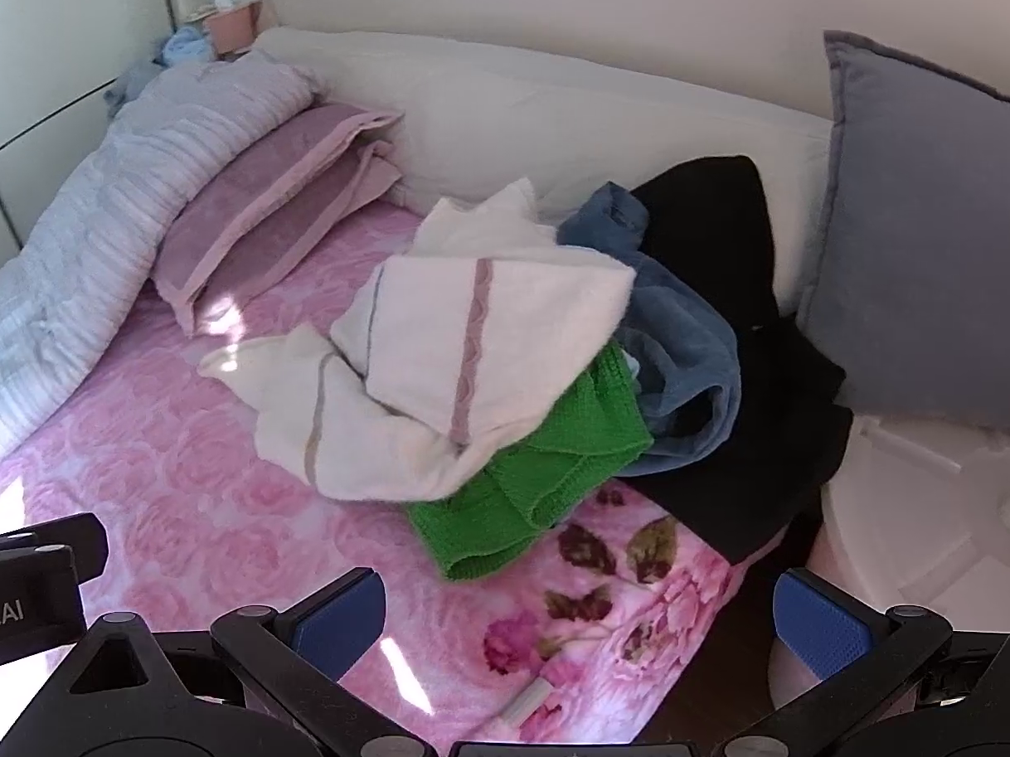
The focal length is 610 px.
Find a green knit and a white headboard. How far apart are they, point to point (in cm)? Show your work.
Green knit: pixel (543, 490), depth ≈ 55.5 cm
White headboard: pixel (576, 117), depth ≈ 74.4 cm
Gap across the image ≈ 46.0 cm
Depth gap = 74.4 − 55.5 = 18.9 cm
Straight-line distance = √(gap across the image² + depth gap²) = √(46.0² + 18.9²) = 49.7 cm
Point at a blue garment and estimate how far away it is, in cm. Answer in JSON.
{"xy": [684, 366], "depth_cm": 51.4}
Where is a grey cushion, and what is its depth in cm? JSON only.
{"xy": [974, 249], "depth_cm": 51.0}
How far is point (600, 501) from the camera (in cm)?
63.8
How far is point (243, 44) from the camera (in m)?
1.37
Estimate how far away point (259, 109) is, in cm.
82.4
